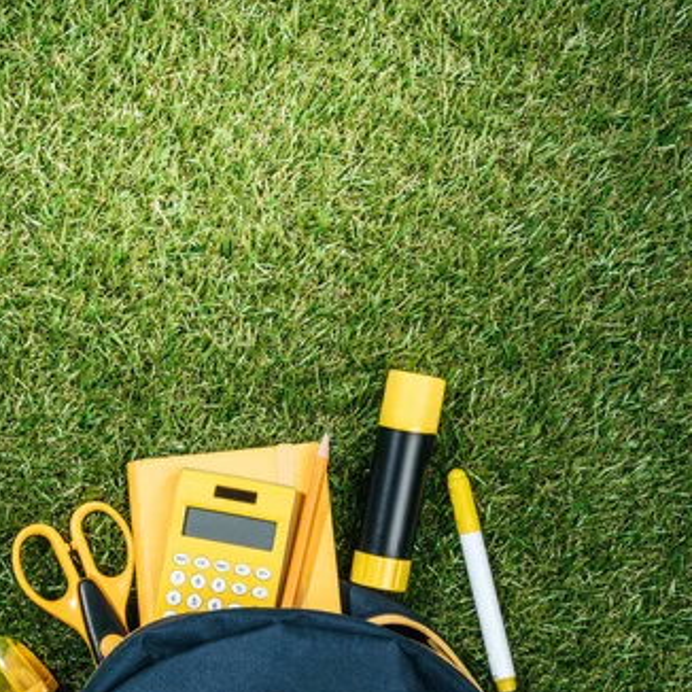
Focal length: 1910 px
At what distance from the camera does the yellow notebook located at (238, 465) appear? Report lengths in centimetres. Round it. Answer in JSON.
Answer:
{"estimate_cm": 114}
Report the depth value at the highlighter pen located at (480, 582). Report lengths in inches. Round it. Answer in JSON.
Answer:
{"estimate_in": 45}
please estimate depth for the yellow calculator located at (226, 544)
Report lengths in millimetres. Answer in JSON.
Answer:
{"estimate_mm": 1100}
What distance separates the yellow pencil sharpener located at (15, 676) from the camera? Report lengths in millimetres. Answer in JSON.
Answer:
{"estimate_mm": 1108}
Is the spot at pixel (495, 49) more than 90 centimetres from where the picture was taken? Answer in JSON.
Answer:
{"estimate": true}
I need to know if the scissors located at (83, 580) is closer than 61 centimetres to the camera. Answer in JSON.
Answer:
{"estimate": false}
